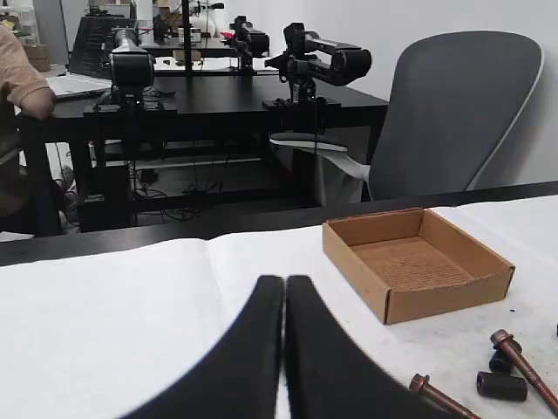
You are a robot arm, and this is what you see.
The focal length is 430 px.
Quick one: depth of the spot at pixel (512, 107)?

Its depth is about 892 mm.

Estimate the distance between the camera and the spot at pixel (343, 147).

1368 mm, roughly.

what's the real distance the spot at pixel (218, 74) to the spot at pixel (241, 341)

2136 mm

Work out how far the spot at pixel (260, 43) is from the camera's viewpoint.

The camera is 1898 mm from the spot at pixel (260, 43).

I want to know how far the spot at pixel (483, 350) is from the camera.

386 mm or so.

